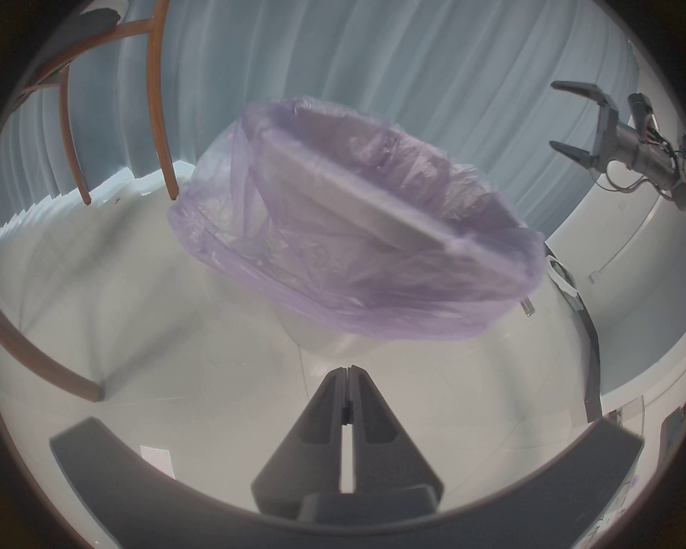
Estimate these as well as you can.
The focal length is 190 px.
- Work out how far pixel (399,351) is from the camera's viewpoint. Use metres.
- It's about 0.286 metres away.
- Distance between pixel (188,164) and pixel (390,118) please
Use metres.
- It comes to 0.604 metres.
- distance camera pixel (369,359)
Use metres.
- It's roughly 0.264 metres from the lens.
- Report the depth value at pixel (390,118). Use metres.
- Looks like 0.455 metres.
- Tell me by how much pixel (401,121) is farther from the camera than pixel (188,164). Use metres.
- Around 0.082 metres deeper.
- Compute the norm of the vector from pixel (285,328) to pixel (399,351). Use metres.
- Around 0.185 metres, point to point.
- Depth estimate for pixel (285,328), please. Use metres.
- About 0.254 metres from the camera.
